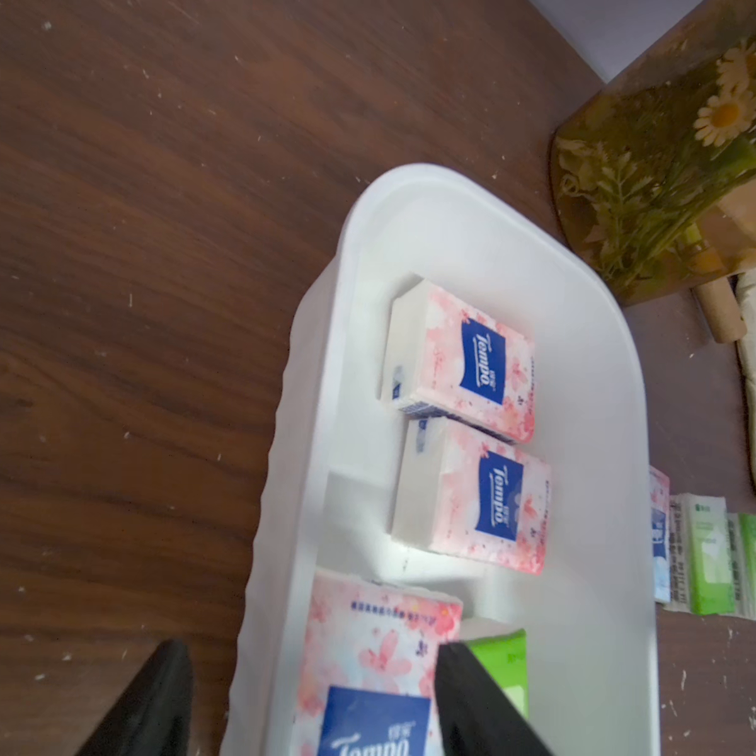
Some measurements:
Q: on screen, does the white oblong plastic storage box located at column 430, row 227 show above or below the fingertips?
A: Above
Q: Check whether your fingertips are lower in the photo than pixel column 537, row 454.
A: Yes
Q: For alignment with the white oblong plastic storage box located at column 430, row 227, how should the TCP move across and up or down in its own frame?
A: Right: 4.3 cm, up: 7.3 cm
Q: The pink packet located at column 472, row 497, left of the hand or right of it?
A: Right
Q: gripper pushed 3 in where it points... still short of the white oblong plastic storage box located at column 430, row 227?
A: Yes
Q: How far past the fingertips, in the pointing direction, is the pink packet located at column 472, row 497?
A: 8.4 cm
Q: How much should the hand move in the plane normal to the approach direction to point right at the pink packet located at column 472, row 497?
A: Right: 6.3 cm, down: 2.5 cm
